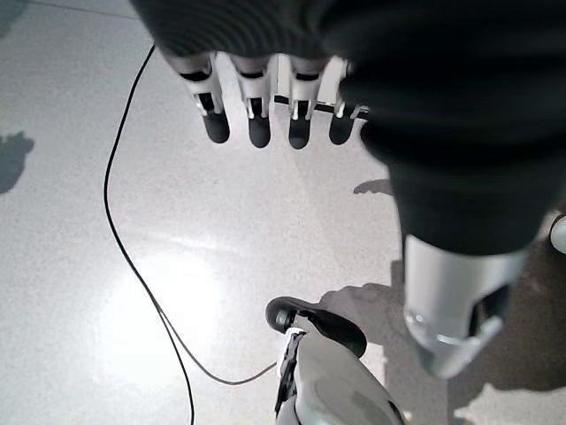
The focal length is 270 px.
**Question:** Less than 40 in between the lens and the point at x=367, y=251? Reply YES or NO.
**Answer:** YES

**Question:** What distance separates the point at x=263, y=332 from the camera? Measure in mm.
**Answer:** 516 mm

